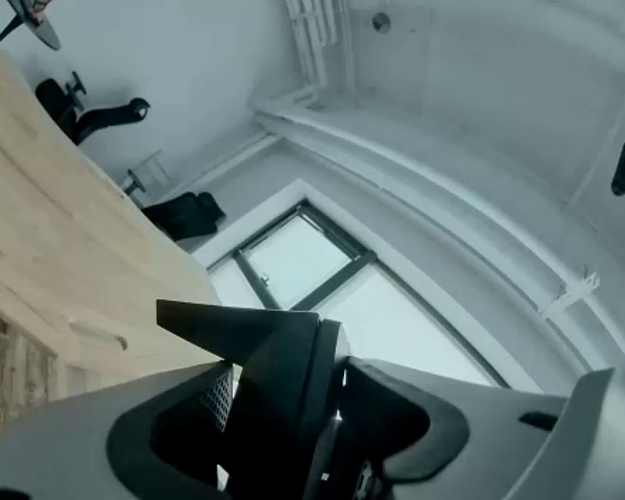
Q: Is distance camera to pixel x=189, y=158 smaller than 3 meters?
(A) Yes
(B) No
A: (A)
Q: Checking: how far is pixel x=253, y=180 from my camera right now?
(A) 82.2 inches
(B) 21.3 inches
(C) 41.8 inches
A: (A)
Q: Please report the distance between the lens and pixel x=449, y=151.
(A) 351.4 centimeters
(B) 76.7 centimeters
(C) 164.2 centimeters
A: (C)
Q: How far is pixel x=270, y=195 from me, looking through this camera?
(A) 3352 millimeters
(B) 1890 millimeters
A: (B)
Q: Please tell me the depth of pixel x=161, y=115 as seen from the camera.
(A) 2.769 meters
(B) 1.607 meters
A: (B)
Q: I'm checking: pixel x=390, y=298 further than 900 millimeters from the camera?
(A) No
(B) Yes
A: (B)
